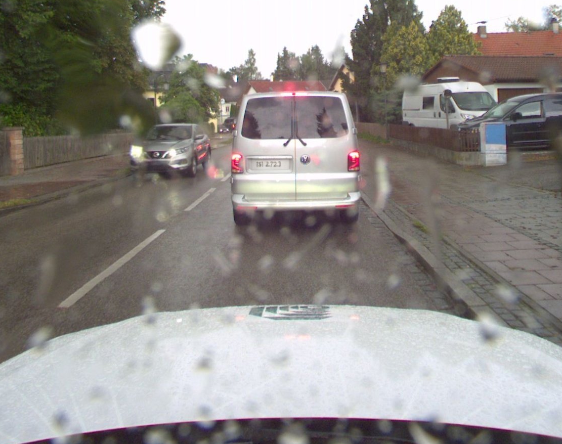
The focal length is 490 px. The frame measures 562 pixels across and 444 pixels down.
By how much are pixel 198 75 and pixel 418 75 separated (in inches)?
1266

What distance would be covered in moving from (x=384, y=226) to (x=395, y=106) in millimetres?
20116

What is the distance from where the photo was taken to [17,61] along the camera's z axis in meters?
14.4

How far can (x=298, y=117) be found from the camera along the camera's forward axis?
657 cm

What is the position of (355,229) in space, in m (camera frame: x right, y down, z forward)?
(1.00, 0.07, 6.67)

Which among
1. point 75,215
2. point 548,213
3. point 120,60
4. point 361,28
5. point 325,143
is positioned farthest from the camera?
point 361,28

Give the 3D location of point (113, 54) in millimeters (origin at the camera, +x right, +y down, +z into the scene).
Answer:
(-6852, -6705, 19131)

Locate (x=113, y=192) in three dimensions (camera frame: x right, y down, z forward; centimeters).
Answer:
(-386, -69, 1143)

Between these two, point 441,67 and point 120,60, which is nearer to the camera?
point 120,60

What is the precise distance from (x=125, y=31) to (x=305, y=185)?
49.9 feet

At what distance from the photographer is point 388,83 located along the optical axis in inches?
1045

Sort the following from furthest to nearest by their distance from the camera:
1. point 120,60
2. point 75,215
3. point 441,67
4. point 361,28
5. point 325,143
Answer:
point 361,28 > point 441,67 > point 120,60 > point 75,215 > point 325,143

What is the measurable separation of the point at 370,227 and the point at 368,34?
2712 cm

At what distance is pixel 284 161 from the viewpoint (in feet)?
21.8

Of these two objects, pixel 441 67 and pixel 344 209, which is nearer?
pixel 344 209

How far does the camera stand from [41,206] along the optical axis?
32.3 ft

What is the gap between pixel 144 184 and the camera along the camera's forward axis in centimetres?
1324

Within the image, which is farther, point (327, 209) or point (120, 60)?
point (120, 60)

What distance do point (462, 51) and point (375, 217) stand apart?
73.3 feet

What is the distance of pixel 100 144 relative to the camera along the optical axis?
70.8 ft

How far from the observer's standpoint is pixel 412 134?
20.1 m

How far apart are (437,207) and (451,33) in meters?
22.6

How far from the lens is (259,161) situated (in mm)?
6678
